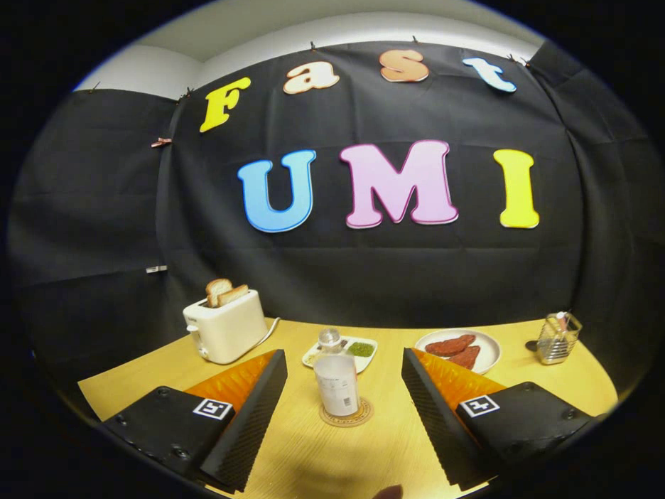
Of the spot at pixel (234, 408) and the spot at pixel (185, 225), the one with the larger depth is the spot at pixel (185, 225).
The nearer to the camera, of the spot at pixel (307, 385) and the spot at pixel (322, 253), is the spot at pixel (307, 385).
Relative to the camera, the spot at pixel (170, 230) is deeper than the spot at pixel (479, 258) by 36.2 cm.
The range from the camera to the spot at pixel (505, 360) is 32.8 cm.
